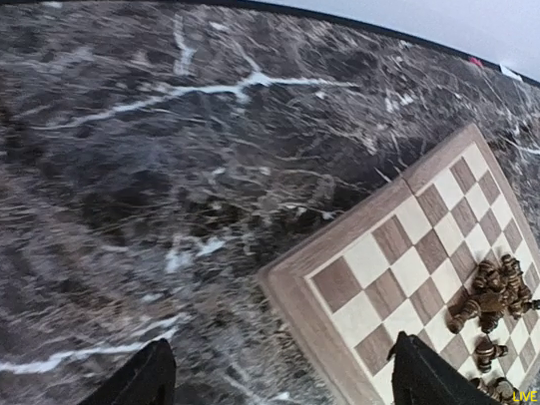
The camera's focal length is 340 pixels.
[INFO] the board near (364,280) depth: 23.7 centimeters.
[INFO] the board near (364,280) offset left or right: Right: 6.2 centimeters.
